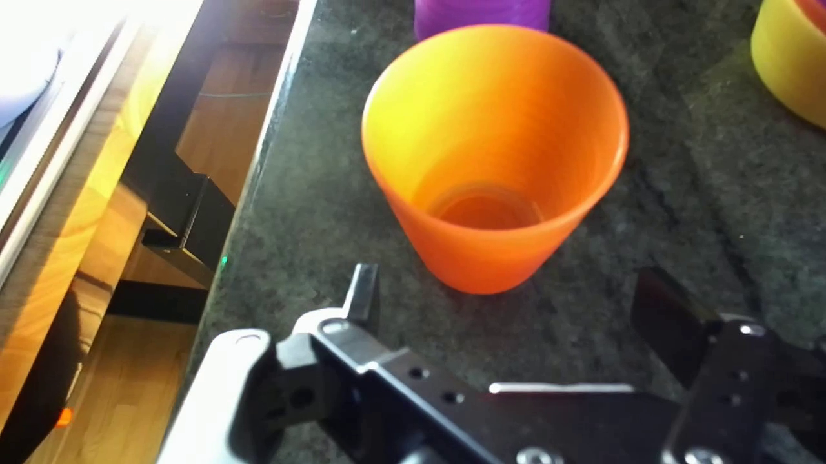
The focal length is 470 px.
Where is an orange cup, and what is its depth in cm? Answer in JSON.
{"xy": [484, 258], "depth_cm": 14.1}
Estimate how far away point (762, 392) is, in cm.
8.7
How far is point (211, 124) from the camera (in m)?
1.388
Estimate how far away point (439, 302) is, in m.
0.204
